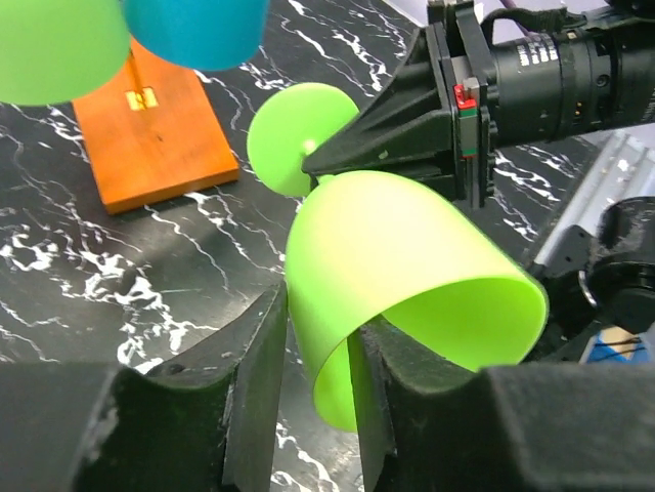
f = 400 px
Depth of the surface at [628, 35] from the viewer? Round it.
The depth is 19 centimetres.
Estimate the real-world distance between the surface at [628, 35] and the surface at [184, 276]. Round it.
Close to 33 centimetres.
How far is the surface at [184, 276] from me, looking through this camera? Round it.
The camera is 34 centimetres from the surface at [184, 276].
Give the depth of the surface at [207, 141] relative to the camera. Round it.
I'd estimate 38 centimetres.
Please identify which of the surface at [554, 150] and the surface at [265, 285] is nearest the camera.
The surface at [265, 285], by the look of it.
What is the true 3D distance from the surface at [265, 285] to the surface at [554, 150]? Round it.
Straight line: 40 centimetres.
